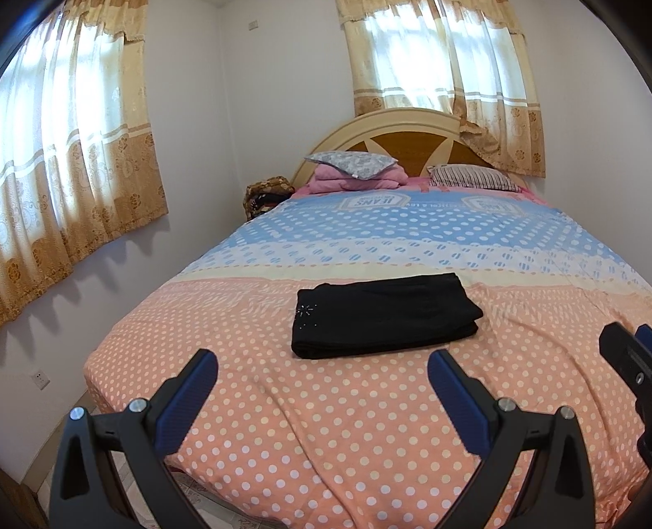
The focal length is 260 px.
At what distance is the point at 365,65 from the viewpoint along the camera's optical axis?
139.9 centimetres

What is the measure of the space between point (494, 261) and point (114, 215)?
1453mm

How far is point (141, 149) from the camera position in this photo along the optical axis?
3.281 ft

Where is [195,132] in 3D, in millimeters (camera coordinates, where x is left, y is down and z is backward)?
(914, -958, -1455)

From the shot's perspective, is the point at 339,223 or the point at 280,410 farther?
the point at 339,223

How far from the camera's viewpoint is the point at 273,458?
19.1 centimetres

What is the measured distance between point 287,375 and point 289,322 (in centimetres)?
10.9

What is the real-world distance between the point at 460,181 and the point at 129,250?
191.6 centimetres

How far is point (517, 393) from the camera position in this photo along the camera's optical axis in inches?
8.01

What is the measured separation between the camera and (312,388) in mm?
272

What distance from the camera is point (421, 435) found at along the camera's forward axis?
19.7 centimetres

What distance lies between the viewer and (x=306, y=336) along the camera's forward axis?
1.079 feet

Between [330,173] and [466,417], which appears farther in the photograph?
[330,173]

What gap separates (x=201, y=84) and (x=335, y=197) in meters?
1.467

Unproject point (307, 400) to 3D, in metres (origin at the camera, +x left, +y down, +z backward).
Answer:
(0.020, 0.153, -0.257)

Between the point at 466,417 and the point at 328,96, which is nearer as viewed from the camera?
the point at 466,417

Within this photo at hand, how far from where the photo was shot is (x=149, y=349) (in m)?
0.345
